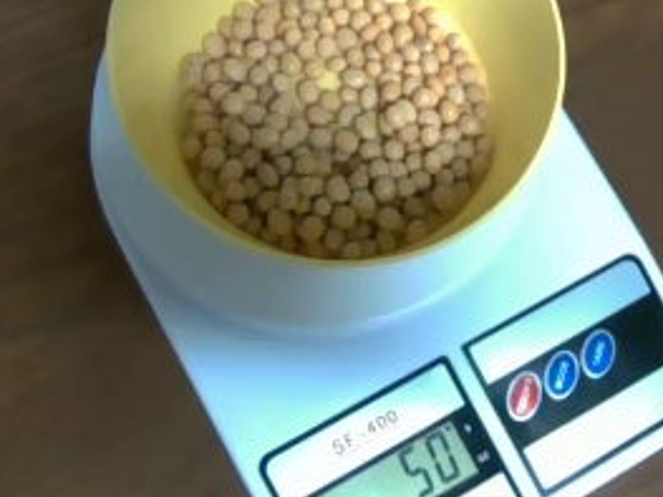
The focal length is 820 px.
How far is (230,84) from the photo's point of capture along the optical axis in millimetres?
248

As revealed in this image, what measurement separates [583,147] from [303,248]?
105 mm

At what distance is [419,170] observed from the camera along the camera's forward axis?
0.24 m

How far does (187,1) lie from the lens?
0.24 m

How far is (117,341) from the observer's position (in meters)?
0.28

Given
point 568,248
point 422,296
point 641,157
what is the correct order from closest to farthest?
point 422,296, point 568,248, point 641,157

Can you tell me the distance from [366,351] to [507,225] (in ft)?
0.20

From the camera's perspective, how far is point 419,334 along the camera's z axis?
255 millimetres

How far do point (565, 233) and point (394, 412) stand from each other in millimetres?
81

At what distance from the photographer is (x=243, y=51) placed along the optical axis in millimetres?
251

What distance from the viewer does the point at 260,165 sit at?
23.7 cm

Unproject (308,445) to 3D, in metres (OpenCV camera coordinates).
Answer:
(-0.006, 0.060, 0.248)

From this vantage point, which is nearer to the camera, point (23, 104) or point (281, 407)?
point (281, 407)

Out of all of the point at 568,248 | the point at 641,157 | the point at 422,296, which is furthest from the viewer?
the point at 641,157

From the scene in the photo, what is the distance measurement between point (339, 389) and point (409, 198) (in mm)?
63

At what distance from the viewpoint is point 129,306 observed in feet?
0.92

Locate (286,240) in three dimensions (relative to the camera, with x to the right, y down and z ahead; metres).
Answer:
(-0.012, -0.002, 0.238)

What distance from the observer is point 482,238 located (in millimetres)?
245

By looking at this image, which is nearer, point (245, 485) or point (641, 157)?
point (245, 485)

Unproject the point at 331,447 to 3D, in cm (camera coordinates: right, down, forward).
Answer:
(0.0, 6.1, 24.8)

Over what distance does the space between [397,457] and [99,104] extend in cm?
14.2

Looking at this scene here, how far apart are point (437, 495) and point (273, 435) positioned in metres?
0.05
